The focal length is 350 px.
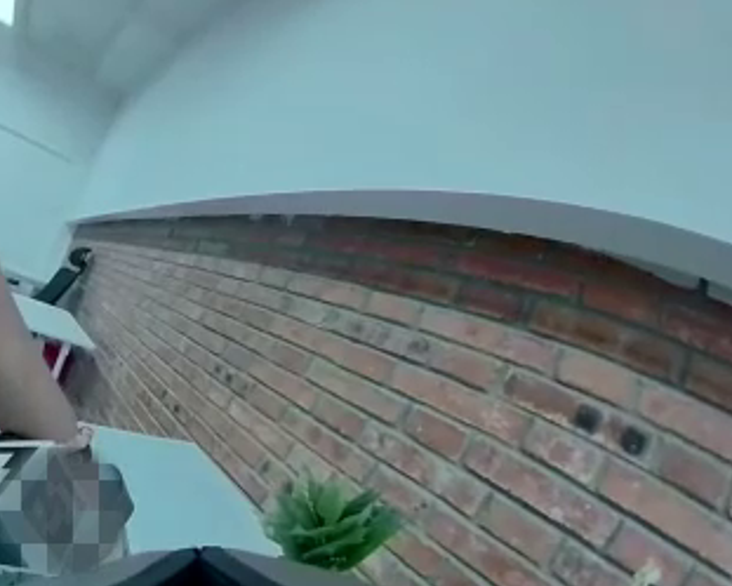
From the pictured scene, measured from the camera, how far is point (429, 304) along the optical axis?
0.712 metres

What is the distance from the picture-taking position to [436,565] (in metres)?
0.490

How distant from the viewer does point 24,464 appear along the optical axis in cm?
11.6

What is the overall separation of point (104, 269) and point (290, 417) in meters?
2.018

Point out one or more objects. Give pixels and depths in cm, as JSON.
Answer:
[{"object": "brick wall", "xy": [448, 401], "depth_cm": 61.4}]

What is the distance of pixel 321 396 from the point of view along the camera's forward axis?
0.736 meters

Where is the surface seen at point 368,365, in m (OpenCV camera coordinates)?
(0.008, 0.140, 0.715)

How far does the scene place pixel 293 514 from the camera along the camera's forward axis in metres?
0.327

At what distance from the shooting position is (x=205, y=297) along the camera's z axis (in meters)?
1.143

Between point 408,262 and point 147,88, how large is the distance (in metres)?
3.447

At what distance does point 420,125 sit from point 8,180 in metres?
4.254

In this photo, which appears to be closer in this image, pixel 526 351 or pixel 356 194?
pixel 526 351

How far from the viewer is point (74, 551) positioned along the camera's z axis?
0.122 m

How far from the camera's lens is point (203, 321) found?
1090mm

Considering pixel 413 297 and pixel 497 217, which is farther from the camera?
pixel 413 297

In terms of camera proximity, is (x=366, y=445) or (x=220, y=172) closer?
(x=366, y=445)

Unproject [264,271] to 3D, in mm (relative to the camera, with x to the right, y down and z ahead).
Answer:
(-282, -67, 1019)

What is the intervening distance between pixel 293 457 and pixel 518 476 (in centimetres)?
43.1
